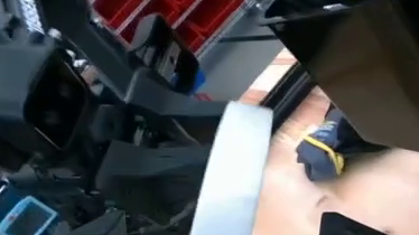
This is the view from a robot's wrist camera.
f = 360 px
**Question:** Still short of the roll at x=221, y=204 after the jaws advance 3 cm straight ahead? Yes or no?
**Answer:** No.

